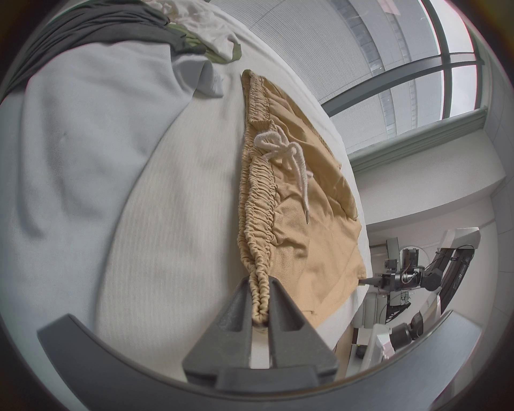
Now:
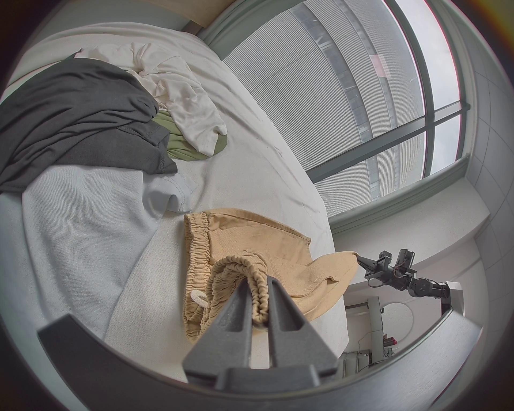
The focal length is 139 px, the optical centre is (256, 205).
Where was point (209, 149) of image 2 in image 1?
[227, 52]
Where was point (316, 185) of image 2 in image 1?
[331, 118]
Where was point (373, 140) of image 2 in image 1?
[386, 73]
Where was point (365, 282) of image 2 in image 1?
[384, 223]
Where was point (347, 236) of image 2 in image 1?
[366, 175]
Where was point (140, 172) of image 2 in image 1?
[168, 46]
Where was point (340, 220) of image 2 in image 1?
[358, 158]
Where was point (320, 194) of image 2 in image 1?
[336, 128]
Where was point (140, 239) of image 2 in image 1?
[172, 104]
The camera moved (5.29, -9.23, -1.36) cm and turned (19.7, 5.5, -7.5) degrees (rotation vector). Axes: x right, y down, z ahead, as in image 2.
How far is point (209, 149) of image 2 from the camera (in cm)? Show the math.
In image 1: (227, 52)
Lens distortion: too large to triangulate
Depth ≈ 24.9 cm
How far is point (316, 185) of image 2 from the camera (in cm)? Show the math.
In image 1: (331, 118)
Lens distortion: too large to triangulate
Depth ≈ 145.0 cm
